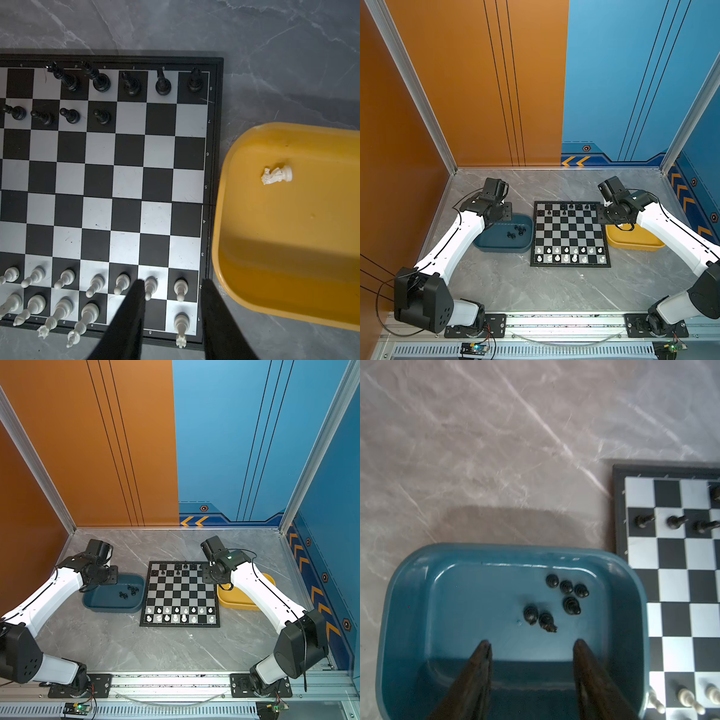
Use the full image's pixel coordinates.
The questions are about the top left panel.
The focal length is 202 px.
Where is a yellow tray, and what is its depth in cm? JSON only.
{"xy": [328, 233], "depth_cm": 23.9}
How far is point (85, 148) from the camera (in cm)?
24.4
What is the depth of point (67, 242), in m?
0.245
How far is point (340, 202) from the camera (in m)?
0.238
